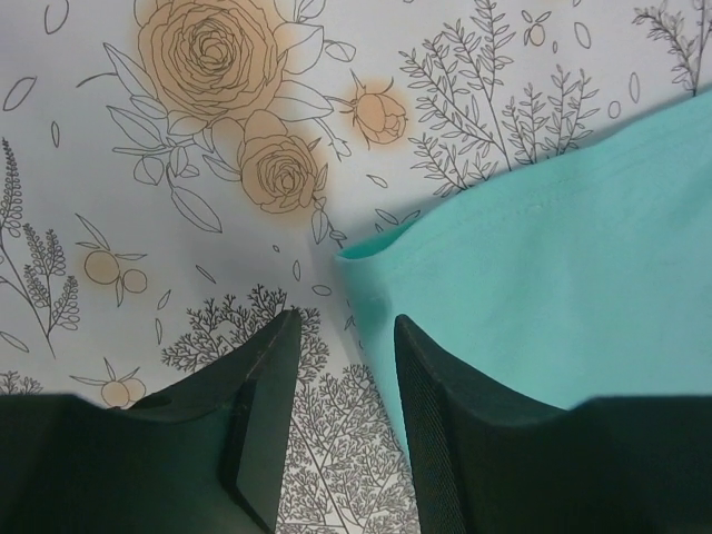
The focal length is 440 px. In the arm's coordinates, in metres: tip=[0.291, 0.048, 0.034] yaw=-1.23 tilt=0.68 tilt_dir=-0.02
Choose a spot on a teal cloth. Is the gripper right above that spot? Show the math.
Teal cloth: at (560, 275)
Where the gripper would land: (331, 307)
Error right in the picture ~ 0.100 m
Error up in the picture ~ 0.007 m
Picture right, in the arm's axes = (cos(yaw), sin(yaw)) = (cos(-1.23), sin(-1.23)) = (0.334, -0.942)
Picture up, in the arm's axes = (-sin(yaw), cos(yaw)) = (0.942, 0.334)
Move = error right * picture right + error up * picture up = 0.100 * (0.334, -0.942) + 0.007 * (0.942, 0.334) = (0.040, -0.092) m
Target = tip + move = (0.291, 0.048) + (0.040, -0.092) = (0.331, -0.044) m
Distance to move = sqrt(0.040**2 + (-0.092)**2) = 0.100 m
Lined up (within 0.02 m)? 0.100 >= 0.02, so no
